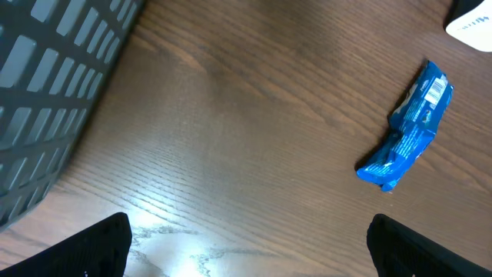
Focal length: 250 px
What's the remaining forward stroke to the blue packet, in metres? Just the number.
0.209

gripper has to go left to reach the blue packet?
no

